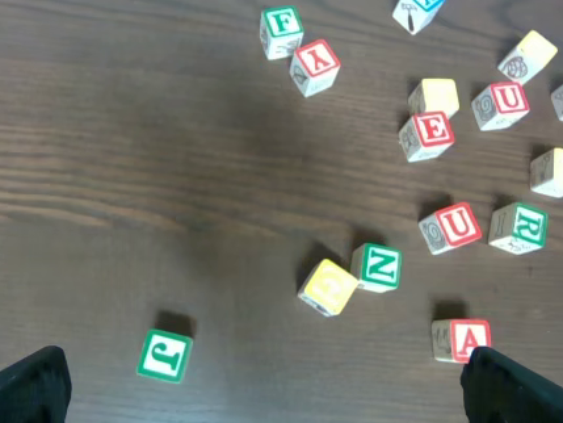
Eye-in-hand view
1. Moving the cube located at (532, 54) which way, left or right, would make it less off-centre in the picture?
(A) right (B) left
B
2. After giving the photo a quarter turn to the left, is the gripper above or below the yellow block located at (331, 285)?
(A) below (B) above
A
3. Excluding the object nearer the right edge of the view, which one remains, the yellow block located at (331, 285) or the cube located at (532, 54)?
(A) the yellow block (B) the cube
A
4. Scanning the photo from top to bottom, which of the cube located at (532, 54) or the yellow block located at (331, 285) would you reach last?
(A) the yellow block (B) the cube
A
